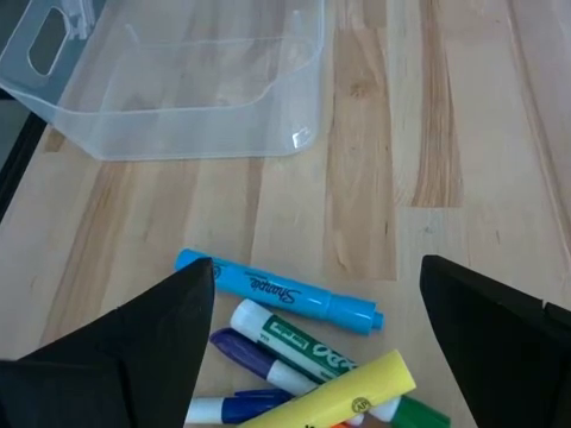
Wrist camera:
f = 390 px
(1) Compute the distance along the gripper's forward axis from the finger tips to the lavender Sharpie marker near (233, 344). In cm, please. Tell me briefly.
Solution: About 7 cm.
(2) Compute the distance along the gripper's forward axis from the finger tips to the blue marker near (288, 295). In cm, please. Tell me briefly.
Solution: About 8 cm.
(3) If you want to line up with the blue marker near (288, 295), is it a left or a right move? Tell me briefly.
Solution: Should be left.
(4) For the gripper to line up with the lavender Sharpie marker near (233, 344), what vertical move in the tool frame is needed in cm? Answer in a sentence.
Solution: Shift 8 cm down to line up.
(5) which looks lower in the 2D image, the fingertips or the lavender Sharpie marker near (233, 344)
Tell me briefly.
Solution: In the 2D image, the lavender Sharpie marker near (233, 344) appears lower than the fingertips.
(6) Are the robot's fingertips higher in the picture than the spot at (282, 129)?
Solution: No.
